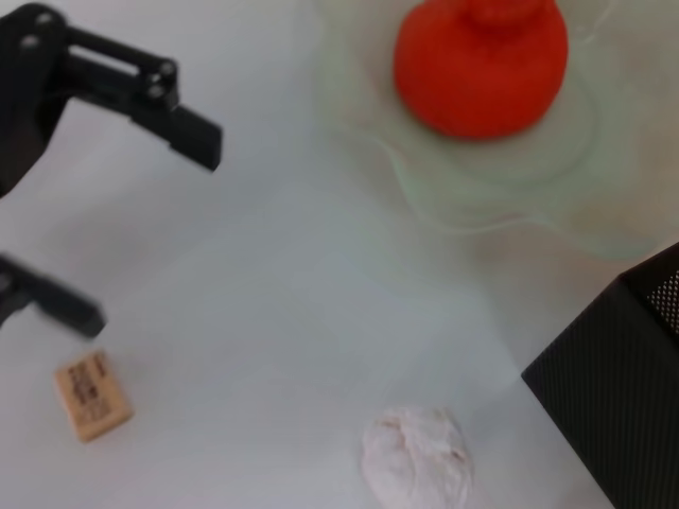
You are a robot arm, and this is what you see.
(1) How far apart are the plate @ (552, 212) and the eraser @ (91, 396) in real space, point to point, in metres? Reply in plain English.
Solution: The direct distance between the plate @ (552, 212) and the eraser @ (91, 396) works out to 0.231 metres.
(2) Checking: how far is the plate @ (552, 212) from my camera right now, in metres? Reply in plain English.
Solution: The plate @ (552, 212) is at a depth of 0.324 metres.
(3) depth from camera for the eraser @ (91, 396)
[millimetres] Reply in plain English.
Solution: Relative to the camera, the eraser @ (91, 396) sits at a depth of 270 millimetres.
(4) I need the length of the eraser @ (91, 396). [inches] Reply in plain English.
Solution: In the real world, the longest dimension of the eraser @ (91, 396) is about 1.3 inches.
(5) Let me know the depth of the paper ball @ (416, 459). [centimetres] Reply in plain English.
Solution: The camera sees the paper ball @ (416, 459) at a depth of 27.3 centimetres.
